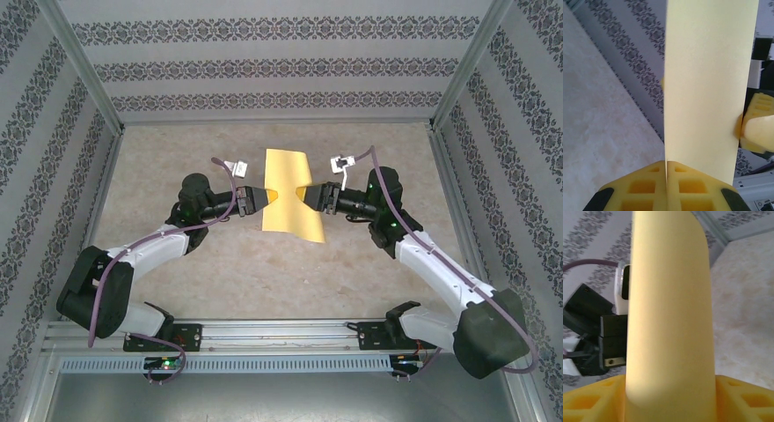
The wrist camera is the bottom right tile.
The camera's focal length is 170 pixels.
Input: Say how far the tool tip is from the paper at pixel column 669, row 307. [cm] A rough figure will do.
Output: 4 cm.
